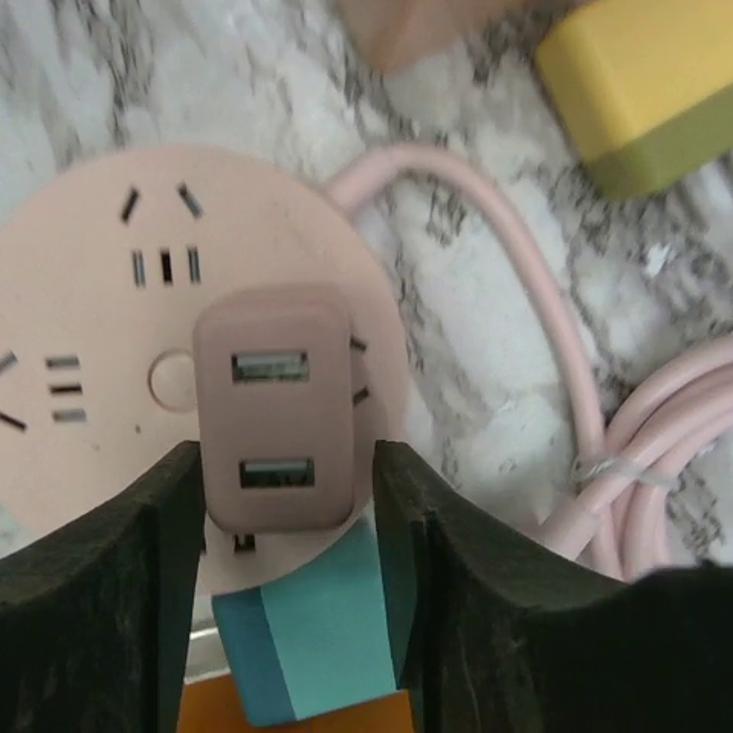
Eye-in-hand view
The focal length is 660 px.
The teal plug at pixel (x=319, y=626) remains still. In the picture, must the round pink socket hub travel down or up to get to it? down
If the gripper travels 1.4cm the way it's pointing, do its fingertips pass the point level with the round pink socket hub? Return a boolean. False
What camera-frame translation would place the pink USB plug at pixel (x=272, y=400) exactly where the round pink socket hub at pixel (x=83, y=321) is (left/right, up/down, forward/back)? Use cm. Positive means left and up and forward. 4.7, 1.6, 4.1
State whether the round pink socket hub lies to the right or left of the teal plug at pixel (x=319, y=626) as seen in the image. left
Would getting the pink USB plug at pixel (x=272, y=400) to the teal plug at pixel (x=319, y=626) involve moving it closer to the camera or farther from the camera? farther
